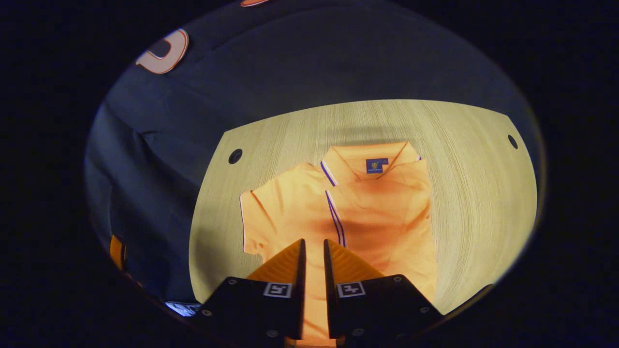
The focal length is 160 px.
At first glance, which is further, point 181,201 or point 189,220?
point 189,220

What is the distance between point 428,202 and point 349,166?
16.4cm

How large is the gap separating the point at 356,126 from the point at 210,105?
430 millimetres

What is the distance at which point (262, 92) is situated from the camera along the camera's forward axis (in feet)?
1.098

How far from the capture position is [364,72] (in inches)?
9.90

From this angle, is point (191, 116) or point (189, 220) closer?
point (191, 116)

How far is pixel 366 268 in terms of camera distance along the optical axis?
0.286 feet

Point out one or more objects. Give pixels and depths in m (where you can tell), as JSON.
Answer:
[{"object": "pale wood-grain table", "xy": [474, 193]}, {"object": "orange short-sleeved polo shirt", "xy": [382, 217], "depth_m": 0.222}]

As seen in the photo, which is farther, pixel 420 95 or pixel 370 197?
pixel 420 95

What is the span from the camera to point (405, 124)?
285 mm

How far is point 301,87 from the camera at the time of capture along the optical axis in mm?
319

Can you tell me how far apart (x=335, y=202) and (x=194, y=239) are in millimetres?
443

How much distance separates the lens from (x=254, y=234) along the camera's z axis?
0.277 meters

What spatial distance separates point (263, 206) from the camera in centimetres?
30.2

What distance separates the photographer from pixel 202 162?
51.9 cm

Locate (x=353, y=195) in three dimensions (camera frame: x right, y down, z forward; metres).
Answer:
(0.072, 0.034, 0.250)

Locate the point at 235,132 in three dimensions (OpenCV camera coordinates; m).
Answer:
(-0.264, -0.180, 0.478)

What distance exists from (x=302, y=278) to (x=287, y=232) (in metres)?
0.187
